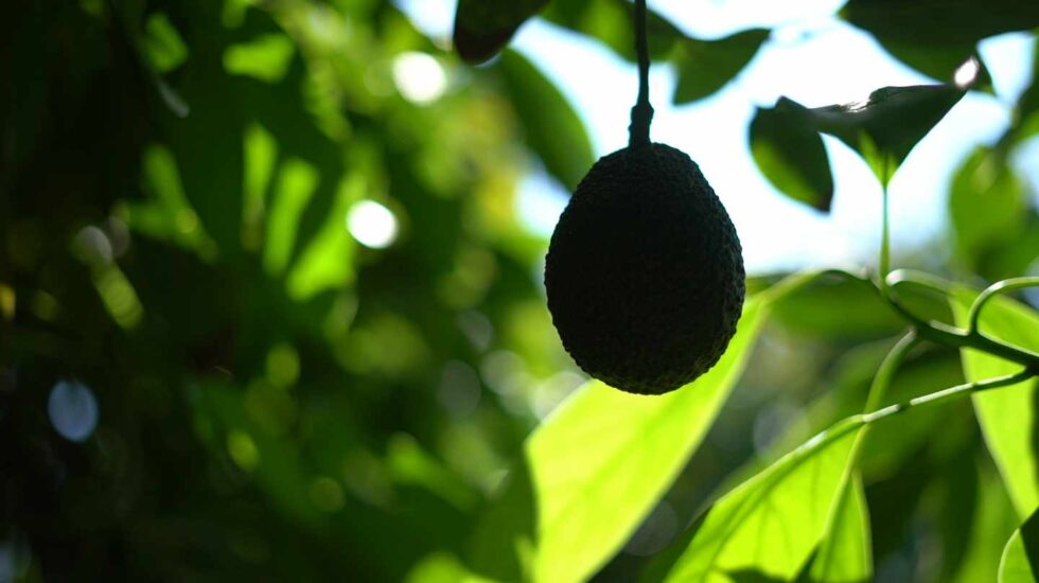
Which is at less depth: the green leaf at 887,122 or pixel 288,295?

the green leaf at 887,122

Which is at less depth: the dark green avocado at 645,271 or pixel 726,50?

the dark green avocado at 645,271

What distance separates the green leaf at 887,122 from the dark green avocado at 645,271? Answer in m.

0.122 m

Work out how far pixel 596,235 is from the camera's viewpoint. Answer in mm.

674 mm

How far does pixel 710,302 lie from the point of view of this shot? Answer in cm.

67.9 cm

